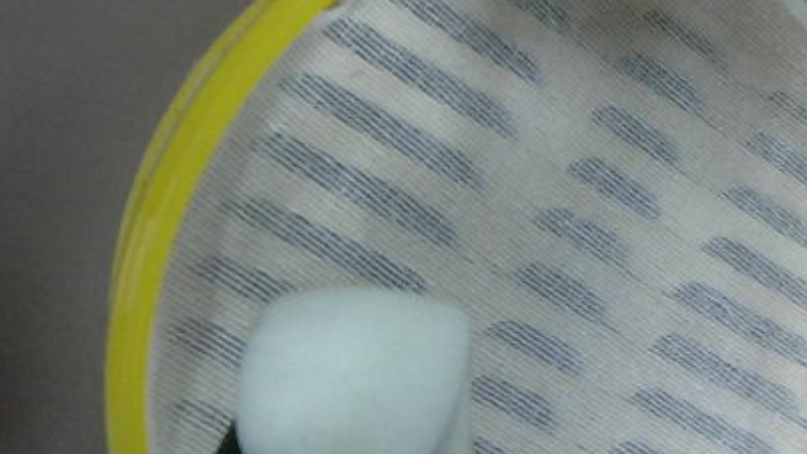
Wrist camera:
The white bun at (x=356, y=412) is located 4 cm from the end effector's fingertips.
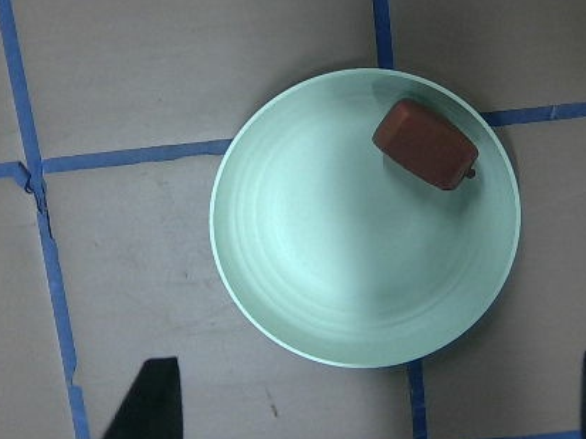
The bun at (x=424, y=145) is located 24 cm from the end effector's fingertips.
